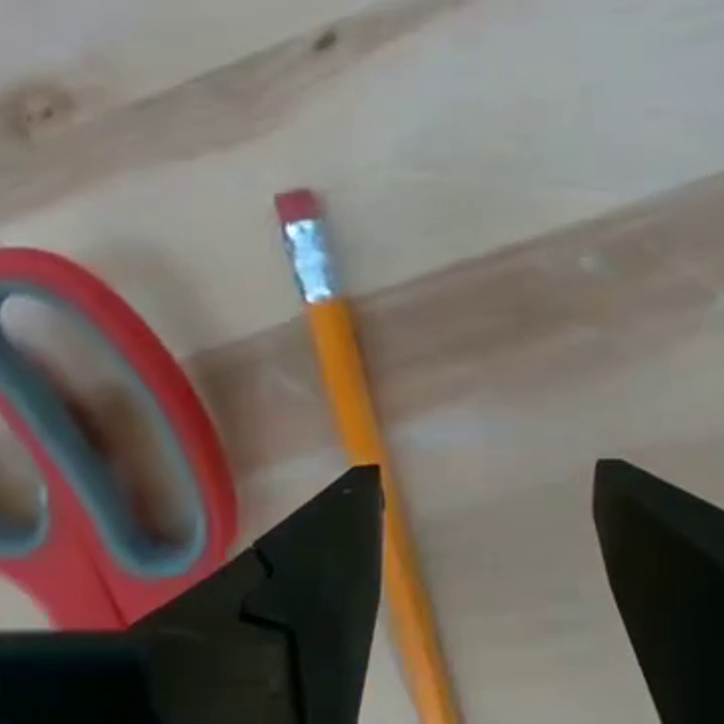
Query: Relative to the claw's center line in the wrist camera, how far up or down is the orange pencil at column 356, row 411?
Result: Moving 0.6 cm up aligns it.
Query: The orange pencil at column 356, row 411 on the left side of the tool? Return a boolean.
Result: true
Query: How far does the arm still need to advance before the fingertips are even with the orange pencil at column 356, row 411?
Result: Something like 1.6 cm.
